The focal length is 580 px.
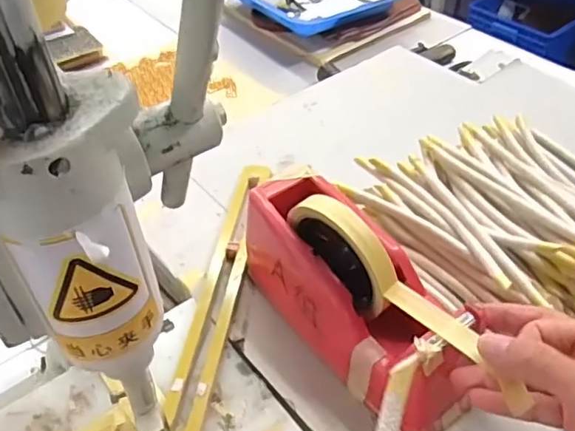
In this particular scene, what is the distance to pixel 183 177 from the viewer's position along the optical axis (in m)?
0.369

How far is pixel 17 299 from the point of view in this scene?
0.256 metres

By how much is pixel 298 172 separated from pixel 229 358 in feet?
0.507

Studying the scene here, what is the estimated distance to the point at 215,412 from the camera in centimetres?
41.8

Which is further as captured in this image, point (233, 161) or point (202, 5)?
point (233, 161)

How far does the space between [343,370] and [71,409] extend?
7.91 inches

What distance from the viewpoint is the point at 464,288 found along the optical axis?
0.452m

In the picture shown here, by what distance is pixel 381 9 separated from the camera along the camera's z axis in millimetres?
892

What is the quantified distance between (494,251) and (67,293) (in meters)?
0.311

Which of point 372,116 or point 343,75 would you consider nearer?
point 372,116

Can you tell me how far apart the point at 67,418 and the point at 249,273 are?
179mm

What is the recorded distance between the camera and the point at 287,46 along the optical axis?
0.871 m

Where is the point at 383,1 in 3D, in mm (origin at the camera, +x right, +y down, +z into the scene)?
(147, -328, 892)

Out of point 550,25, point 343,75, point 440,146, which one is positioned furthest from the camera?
point 550,25

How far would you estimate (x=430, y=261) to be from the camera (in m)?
0.473

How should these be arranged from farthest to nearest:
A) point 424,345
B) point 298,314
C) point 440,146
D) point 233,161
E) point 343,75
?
point 343,75 > point 233,161 > point 440,146 > point 298,314 > point 424,345

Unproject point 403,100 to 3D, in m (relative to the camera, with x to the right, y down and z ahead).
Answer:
(0.129, -0.128, 0.648)

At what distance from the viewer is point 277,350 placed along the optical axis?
45.7cm

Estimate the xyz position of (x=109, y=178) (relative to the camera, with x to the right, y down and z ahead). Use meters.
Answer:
(-0.070, -0.015, 0.228)

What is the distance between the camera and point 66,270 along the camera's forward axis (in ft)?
0.783

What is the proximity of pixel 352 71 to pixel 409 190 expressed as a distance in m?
0.282

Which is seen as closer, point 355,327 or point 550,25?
point 355,327

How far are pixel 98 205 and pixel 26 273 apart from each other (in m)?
0.047
